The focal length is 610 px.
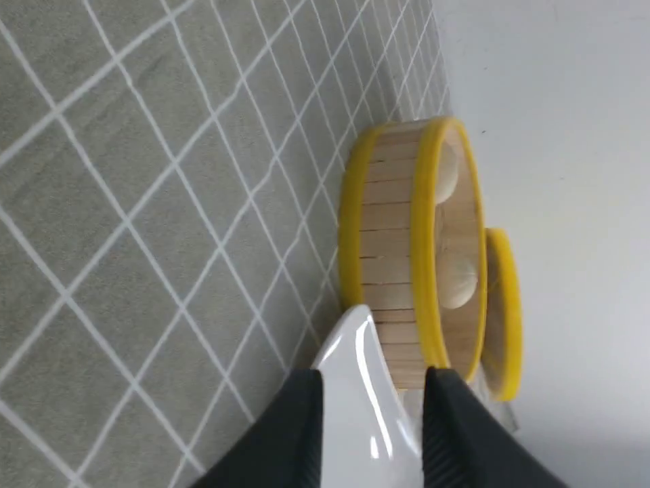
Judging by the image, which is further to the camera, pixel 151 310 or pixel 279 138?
pixel 279 138

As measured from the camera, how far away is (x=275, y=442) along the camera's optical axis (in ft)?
0.284

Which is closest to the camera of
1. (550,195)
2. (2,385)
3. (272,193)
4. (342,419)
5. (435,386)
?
(435,386)

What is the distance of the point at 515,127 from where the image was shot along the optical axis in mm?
790

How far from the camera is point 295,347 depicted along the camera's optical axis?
1.192ft

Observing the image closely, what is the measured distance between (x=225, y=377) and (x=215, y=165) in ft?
0.334

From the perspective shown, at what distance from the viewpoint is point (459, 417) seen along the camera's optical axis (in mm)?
93

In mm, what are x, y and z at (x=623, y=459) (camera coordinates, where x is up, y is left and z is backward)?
(-367, -508, -1023)

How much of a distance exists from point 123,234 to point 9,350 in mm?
62

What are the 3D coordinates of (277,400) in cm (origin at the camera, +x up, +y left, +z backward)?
(-2.5, 0.7, -9.8)

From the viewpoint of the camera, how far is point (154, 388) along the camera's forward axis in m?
0.249

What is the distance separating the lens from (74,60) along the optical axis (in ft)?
0.718

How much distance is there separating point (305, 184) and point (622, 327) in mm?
689

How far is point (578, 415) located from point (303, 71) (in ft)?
2.778

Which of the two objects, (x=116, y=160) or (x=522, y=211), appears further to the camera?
(x=522, y=211)

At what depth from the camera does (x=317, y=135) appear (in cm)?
40.9

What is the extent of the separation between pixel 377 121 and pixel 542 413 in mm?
717

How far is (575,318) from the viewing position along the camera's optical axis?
90.1 centimetres

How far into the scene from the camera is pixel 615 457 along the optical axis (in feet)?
3.361

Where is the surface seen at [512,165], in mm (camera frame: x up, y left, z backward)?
(106, -253, -817)

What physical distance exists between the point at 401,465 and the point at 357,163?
246mm

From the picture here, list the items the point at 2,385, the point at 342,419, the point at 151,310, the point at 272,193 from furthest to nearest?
the point at 342,419 > the point at 272,193 > the point at 151,310 > the point at 2,385

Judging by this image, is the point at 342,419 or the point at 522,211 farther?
the point at 522,211
